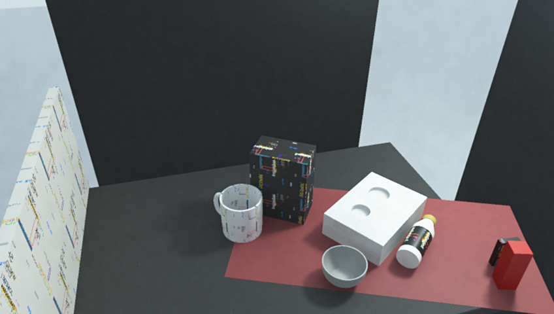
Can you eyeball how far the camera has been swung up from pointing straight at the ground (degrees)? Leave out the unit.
55
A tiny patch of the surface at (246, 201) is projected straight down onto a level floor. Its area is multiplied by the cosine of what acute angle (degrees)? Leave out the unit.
89
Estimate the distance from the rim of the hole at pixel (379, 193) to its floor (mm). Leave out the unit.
10
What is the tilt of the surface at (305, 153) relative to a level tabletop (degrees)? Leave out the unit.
0
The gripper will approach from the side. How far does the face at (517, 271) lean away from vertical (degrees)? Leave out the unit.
0
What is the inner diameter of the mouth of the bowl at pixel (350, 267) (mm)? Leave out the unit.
83
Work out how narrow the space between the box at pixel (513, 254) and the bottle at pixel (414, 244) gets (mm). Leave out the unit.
127
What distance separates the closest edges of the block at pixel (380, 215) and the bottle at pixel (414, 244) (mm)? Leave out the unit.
7
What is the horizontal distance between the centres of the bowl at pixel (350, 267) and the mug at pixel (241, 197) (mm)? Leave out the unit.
248
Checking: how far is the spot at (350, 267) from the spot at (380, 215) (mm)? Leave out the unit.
131
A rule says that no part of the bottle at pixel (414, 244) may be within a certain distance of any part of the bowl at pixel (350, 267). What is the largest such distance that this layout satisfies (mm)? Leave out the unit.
77
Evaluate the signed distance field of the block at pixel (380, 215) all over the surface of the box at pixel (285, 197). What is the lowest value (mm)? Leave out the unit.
46
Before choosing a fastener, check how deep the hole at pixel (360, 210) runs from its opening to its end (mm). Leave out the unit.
13
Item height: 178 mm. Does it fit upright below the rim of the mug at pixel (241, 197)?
No
